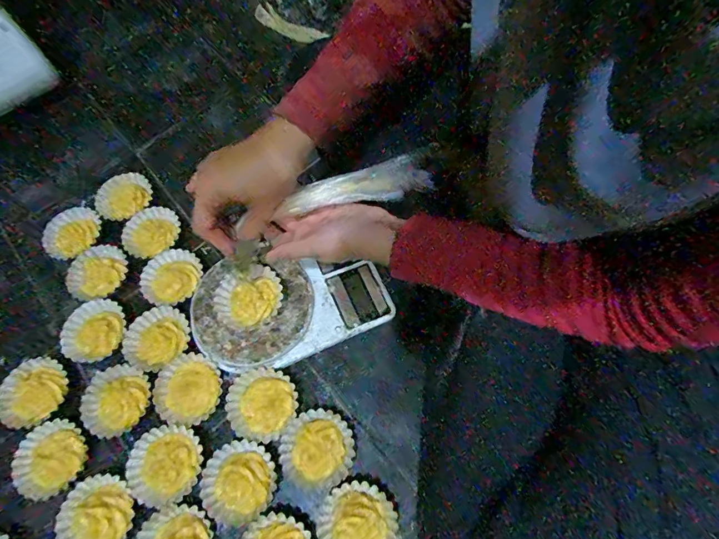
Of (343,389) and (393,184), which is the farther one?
(343,389)

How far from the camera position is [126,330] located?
462 mm

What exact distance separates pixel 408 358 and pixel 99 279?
38.2 centimetres

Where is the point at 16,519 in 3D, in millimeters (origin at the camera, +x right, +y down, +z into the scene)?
(-333, 242, 390)

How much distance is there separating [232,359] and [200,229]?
5.95 inches

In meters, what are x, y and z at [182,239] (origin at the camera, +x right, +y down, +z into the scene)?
(-0.226, -0.039, 0.512)

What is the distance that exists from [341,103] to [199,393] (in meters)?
0.330

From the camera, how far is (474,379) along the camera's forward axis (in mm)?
430

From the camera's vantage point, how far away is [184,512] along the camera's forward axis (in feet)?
1.270

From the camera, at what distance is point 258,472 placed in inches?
15.66

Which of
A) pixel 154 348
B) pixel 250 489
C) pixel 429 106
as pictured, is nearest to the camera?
pixel 429 106

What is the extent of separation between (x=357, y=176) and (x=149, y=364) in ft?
1.021

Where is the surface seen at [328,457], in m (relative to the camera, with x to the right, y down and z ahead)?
(-0.031, 0.187, 0.401)

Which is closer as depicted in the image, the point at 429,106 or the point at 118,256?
the point at 429,106

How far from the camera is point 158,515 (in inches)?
15.23

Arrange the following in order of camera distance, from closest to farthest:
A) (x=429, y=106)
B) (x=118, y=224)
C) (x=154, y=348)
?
(x=429, y=106) < (x=154, y=348) < (x=118, y=224)

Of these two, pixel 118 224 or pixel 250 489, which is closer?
pixel 250 489

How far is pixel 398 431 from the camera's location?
0.417 meters

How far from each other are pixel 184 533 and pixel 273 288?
0.247 metres

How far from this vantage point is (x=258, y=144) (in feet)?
1.120

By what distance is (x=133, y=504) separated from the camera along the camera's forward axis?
392 millimetres

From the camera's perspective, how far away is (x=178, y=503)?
1.281 ft

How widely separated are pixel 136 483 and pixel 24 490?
0.366ft
